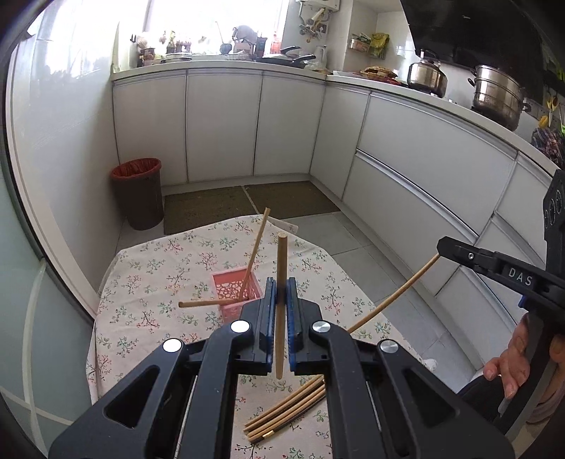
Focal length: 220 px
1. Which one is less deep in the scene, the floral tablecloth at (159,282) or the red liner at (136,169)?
floral tablecloth
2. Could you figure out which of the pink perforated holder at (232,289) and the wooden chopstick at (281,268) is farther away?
pink perforated holder
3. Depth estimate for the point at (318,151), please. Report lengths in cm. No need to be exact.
134
